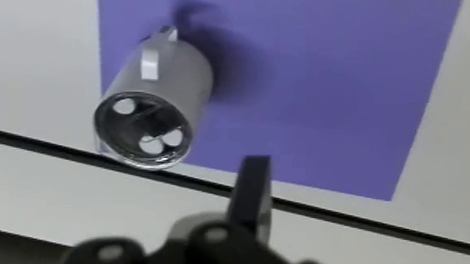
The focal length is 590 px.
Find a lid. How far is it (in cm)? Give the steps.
Pixel: (144, 129)
Endpoints: (95, 112), (188, 147)
Size in the image = sqrt((188 - 95)^2 + (147 - 112)^2) = 99 px
True size: about 8.4 cm
Depth = focal length * true size / size in the image = 590 * 8.4 / 99 = 50.1 cm
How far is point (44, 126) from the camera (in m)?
0.647
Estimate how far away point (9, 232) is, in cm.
75.5
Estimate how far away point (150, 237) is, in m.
0.748
